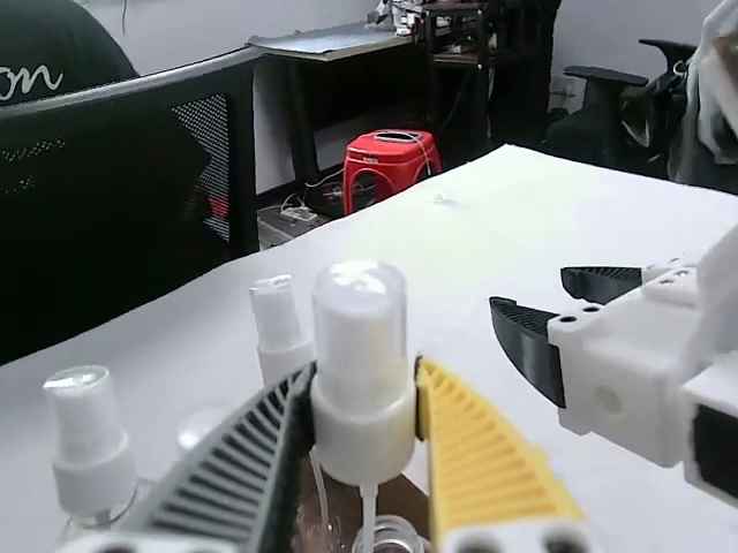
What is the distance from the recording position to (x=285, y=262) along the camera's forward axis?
0.526 metres

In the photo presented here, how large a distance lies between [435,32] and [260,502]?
6.529 feet

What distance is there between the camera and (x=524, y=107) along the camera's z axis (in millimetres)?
2061

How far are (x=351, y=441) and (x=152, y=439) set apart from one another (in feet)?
0.889

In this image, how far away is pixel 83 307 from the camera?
1.722ft

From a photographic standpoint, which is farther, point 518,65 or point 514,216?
point 518,65

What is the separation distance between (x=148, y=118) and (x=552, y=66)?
7.705 feet

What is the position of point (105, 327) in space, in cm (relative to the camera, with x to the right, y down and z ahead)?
(-22.8, 4.3, 45.0)

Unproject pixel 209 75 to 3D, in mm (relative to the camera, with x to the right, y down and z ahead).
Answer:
(-144, -181, 467)

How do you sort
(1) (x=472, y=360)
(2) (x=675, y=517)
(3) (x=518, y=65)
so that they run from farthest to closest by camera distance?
(3) (x=518, y=65), (1) (x=472, y=360), (2) (x=675, y=517)

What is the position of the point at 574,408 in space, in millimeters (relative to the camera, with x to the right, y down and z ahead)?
(66, 42, 169)

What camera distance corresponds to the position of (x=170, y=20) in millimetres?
1856

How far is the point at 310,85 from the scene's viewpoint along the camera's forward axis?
2041 millimetres

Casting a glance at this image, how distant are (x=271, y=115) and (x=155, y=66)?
44.5 cm

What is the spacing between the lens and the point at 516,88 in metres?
2.049

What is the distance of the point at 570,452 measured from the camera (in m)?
0.303

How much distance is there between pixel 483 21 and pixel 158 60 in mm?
1144

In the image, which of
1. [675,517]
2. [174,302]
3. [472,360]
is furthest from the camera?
[174,302]

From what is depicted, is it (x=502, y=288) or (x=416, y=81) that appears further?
(x=416, y=81)

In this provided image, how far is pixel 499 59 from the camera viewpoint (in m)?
1.858

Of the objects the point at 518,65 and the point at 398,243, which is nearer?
the point at 398,243

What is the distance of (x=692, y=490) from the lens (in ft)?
0.910

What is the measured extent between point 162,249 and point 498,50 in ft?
5.444
